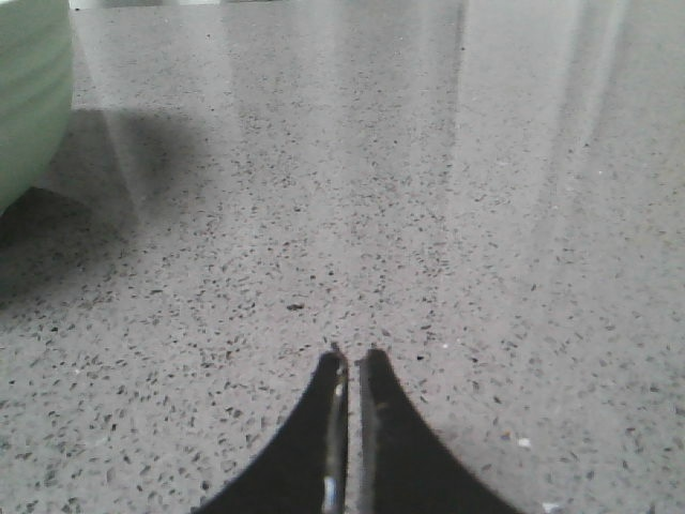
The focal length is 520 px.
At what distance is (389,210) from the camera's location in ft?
0.786

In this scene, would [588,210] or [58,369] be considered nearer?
[58,369]

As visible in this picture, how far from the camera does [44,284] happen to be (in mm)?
204

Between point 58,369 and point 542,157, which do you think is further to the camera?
point 542,157

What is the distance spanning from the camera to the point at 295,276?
0.204m

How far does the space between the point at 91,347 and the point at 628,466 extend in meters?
0.166

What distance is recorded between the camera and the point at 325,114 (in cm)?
33.0

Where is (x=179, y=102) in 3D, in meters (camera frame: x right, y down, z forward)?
(-0.112, -0.096, 0.352)

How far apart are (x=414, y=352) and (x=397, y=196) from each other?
0.098 meters

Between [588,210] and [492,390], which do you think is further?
[588,210]

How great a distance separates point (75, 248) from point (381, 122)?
182 mm

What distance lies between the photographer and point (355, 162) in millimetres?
278

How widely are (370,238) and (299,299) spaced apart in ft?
0.153

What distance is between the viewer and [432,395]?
0.158 metres

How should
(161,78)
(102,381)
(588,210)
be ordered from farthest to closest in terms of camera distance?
(161,78), (588,210), (102,381)

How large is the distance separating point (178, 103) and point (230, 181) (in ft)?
0.387

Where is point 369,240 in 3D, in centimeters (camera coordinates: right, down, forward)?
(1.0, -0.2, 22.2)

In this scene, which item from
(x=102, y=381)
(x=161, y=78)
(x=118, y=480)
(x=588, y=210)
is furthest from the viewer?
(x=161, y=78)

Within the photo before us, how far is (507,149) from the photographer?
11.21 inches

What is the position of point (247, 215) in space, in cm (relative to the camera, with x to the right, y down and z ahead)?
(-4.5, -1.4, 23.9)

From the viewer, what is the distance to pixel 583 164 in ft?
0.880

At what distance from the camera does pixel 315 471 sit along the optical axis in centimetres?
7.1

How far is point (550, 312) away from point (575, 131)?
15.6 centimetres
